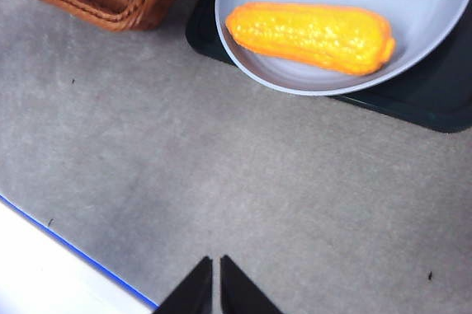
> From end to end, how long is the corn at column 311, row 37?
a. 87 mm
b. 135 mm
b
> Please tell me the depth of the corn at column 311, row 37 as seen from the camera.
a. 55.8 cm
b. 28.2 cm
b
